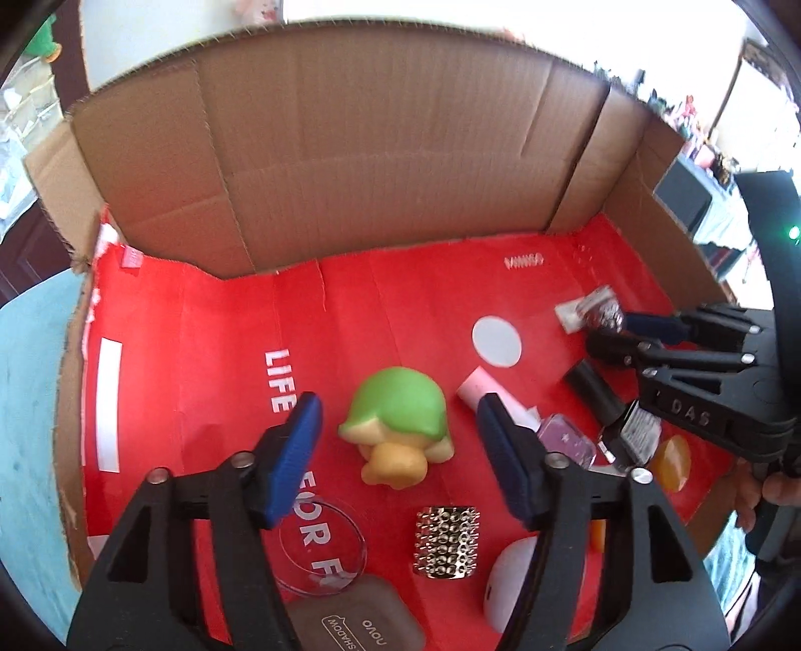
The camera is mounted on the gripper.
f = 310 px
[request] I'm curious how wide the green-capped yellow squishy toy near (396, 421) is. Round it. Tell me briefly.
[reply] roughly 4 cm
[request] How far into the scene is the green-capped yellow squishy toy near (396, 421), counting from the camera? Round it. Tell me briefly.
[reply] Estimated at 10 cm.
